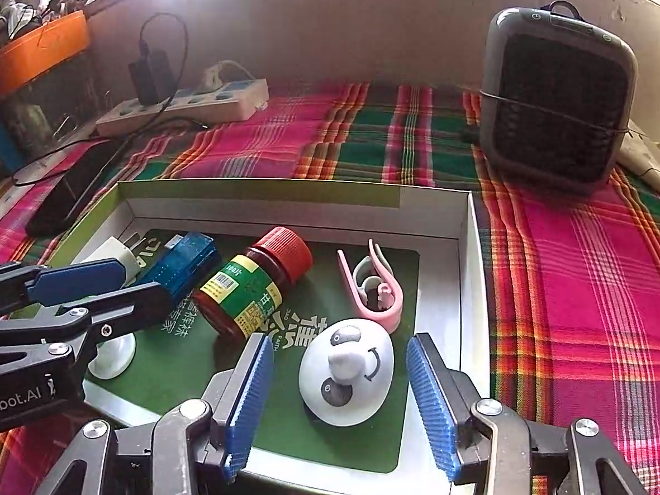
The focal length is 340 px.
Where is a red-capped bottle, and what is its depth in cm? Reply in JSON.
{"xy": [244, 293], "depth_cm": 14.5}
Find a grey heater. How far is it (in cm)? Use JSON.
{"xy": [558, 80], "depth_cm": 17.6}
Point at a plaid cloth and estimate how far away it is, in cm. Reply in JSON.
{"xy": [611, 325], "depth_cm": 14.6}
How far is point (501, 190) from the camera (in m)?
0.231
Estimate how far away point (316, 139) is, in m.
0.301
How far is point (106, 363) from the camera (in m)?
0.145
